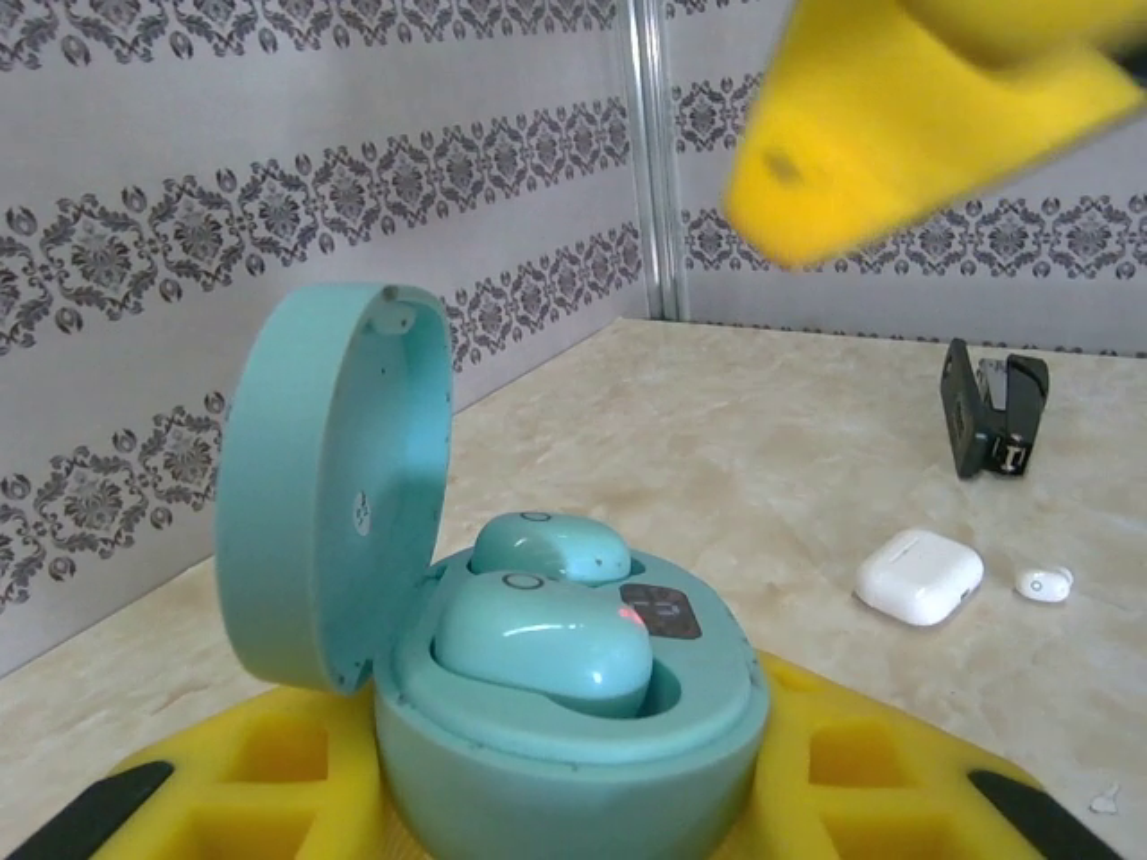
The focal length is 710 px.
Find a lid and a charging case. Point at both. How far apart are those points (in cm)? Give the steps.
Lid: pixel (289, 583), depth ≈ 5.2 cm
Charging case: pixel (309, 545), depth ≈ 5.2 cm
Offset across the image ≈ 0.3 cm
Depth offset = 5.2 - 5.2 = 0.0 cm
Distance = sqrt(offset across the image^2 + depth offset^2) = sqrt(0.3^2 + 0.0^2) = 0.3 cm
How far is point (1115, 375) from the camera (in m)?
0.521
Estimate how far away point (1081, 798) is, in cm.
24.5
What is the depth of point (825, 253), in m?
0.105
